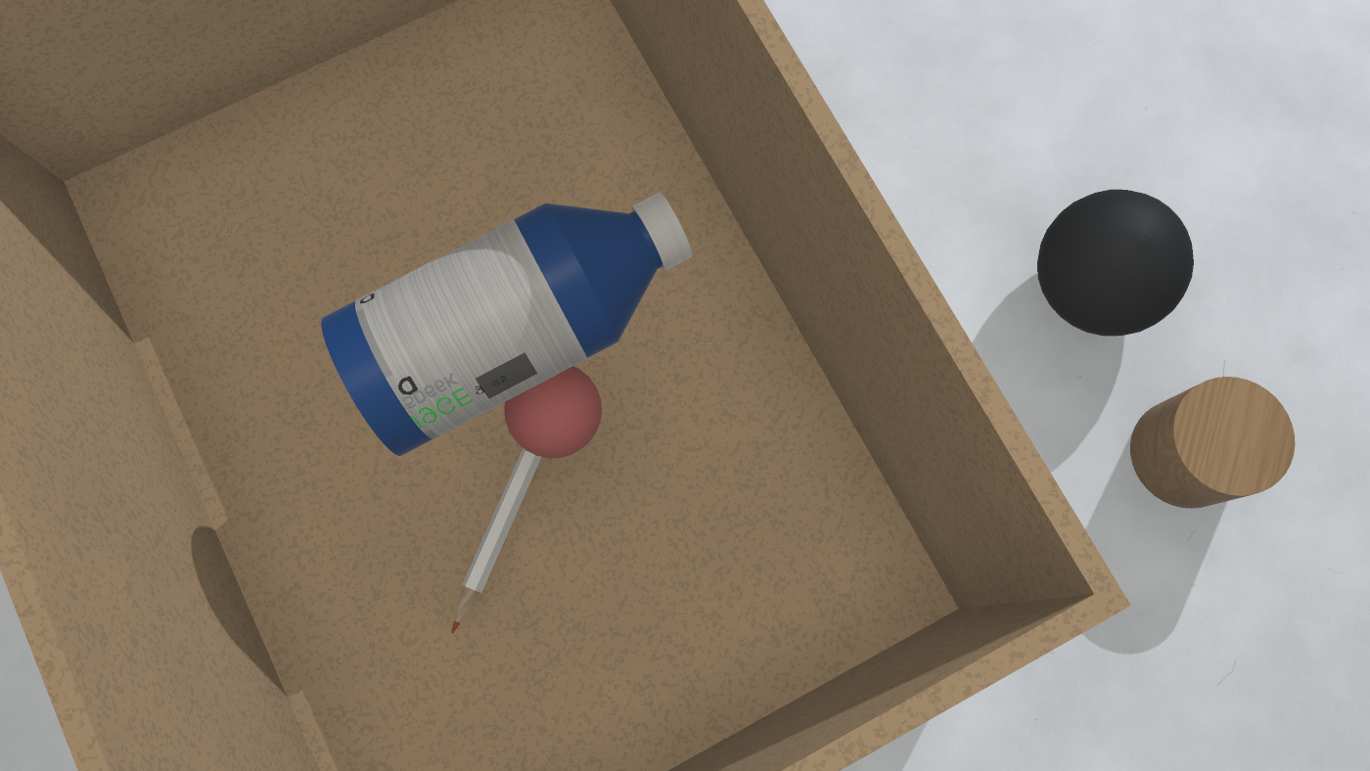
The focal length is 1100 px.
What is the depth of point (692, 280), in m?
0.533
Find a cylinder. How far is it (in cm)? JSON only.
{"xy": [1212, 443], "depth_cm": 47.2}
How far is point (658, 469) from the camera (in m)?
0.513
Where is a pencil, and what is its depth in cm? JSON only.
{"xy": [496, 532], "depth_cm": 49.7}
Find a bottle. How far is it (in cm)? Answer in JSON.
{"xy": [497, 315], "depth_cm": 42.4}
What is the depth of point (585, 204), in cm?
54.2
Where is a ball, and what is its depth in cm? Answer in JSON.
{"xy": [556, 415], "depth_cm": 46.7}
